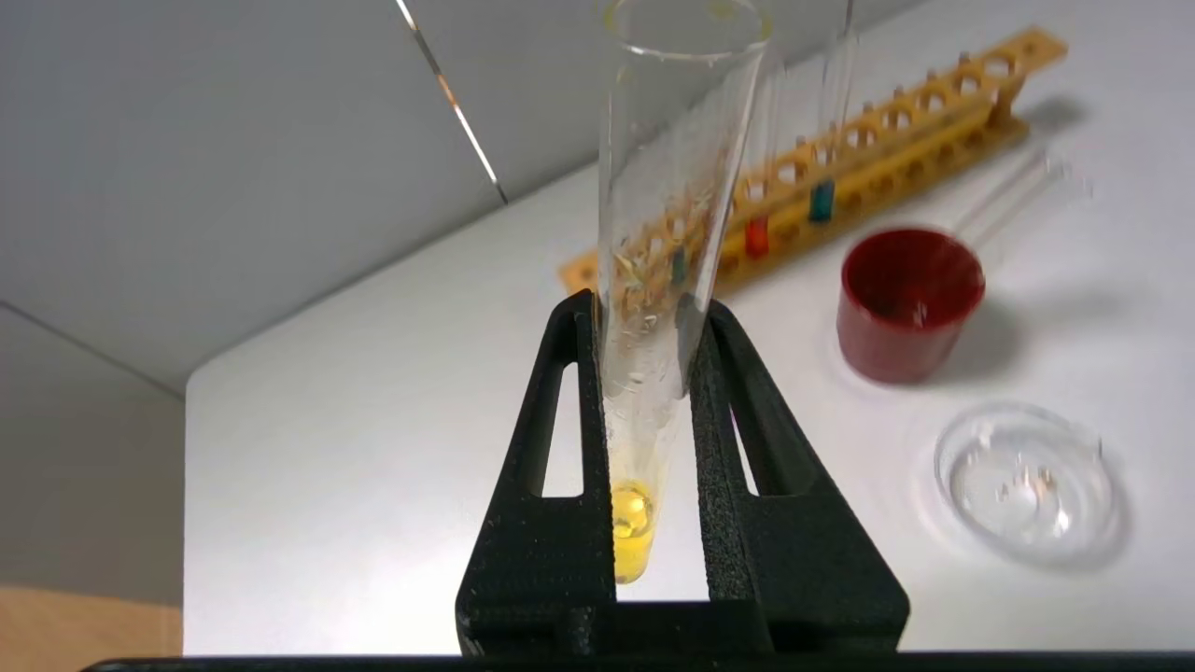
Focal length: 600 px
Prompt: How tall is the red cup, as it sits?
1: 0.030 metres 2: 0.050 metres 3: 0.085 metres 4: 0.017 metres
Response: 3: 0.085 metres

